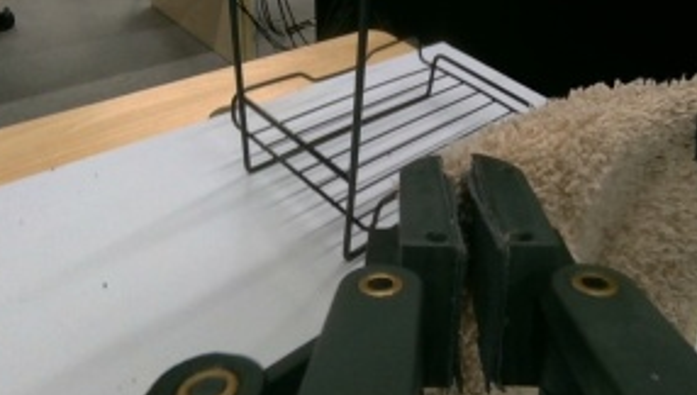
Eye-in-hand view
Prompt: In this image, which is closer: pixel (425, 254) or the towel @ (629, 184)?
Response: pixel (425, 254)

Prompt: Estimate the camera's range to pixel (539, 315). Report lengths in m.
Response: approx. 0.076 metres

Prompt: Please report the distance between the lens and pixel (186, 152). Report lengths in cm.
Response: approx. 39.7 centimetres

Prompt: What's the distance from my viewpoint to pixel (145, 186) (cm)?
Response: approx. 36.5 centimetres

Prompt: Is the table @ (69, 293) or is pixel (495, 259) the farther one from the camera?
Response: the table @ (69, 293)

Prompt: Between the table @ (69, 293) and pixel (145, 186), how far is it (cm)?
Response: approx. 9.0 centimetres

